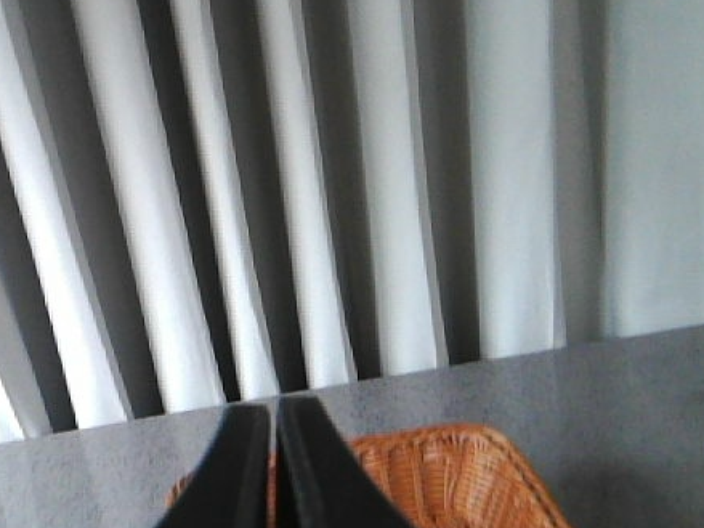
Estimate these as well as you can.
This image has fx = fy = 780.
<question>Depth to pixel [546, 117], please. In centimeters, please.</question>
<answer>71.4 centimeters</answer>
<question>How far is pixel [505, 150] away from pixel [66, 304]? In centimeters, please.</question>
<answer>43.1 centimeters</answer>
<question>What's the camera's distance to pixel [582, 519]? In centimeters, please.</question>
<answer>58.4 centimeters</answer>
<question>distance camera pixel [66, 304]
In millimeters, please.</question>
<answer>718 millimeters</answer>
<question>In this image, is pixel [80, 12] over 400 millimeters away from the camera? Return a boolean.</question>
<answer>True</answer>
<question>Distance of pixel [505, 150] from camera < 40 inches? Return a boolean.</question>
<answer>True</answer>
